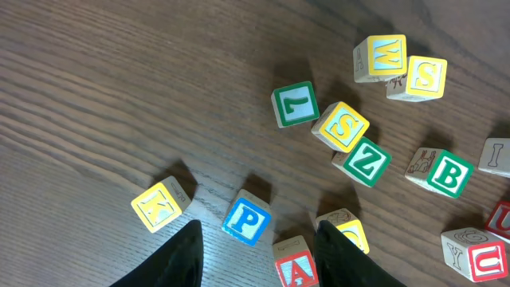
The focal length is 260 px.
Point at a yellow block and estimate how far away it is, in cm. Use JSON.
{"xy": [154, 206], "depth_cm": 19.9}
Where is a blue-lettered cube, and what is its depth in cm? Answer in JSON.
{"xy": [249, 212], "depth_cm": 20.0}
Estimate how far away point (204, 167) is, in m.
0.23
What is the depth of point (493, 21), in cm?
22.8
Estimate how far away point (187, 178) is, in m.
0.23
